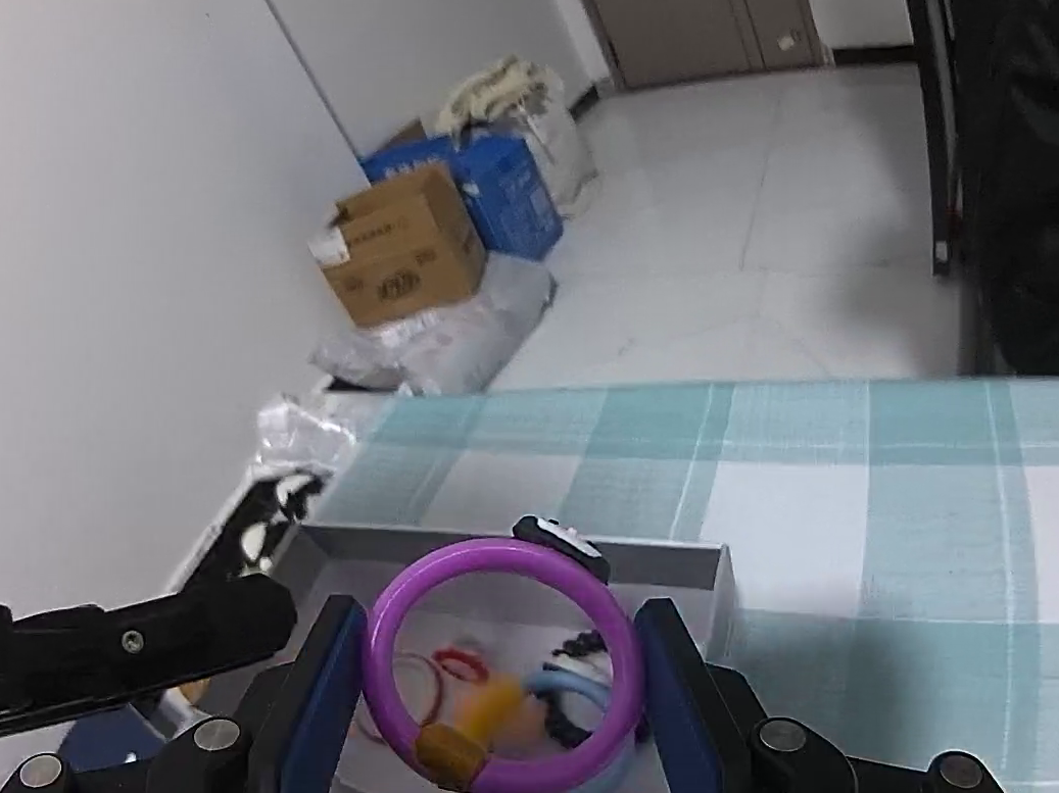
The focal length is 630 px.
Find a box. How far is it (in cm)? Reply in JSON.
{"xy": [398, 250], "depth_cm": 107.7}
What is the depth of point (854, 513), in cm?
22.6
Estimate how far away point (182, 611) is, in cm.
12.1
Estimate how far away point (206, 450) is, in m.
1.025
